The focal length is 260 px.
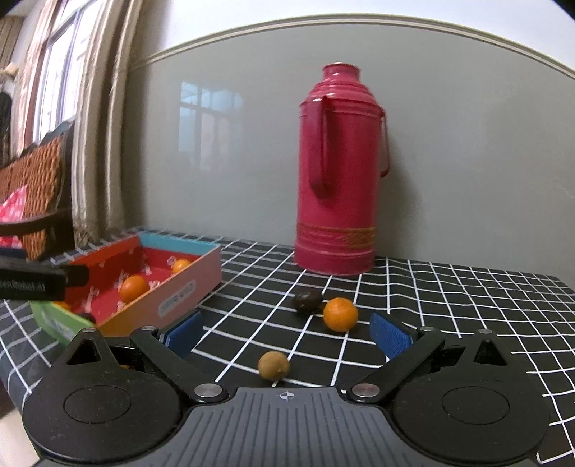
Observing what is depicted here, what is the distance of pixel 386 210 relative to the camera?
0.519m

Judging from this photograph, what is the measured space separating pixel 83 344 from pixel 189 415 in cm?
5.3

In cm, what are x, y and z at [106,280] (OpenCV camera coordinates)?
(-26.8, 4.8, 33.8)

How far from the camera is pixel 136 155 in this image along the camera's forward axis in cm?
70.7

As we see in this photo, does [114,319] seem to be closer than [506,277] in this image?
Yes

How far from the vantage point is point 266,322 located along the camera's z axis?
296mm

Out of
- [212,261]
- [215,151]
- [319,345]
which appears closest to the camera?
[319,345]

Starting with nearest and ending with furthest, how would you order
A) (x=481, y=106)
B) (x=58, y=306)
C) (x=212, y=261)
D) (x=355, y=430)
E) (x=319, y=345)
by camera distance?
(x=355, y=430)
(x=58, y=306)
(x=319, y=345)
(x=212, y=261)
(x=481, y=106)

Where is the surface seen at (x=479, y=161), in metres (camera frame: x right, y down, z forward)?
(0.398, -0.177, 0.425)

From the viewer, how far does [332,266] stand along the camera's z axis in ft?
1.401

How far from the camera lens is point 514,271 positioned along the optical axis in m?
0.439

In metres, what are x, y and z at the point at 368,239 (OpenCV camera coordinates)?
(0.137, -0.014, 0.431)

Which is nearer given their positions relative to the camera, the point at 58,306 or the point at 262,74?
the point at 58,306

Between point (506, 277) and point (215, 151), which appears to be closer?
point (506, 277)

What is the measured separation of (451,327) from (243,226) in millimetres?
495

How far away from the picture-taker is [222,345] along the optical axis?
0.251 metres

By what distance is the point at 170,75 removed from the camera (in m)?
0.605

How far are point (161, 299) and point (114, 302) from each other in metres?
0.115

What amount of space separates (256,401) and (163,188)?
0.753m

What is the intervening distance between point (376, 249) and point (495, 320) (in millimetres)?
301

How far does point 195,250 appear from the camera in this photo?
385 millimetres

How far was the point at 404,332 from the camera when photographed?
9.5 cm

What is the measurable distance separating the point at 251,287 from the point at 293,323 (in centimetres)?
11.0
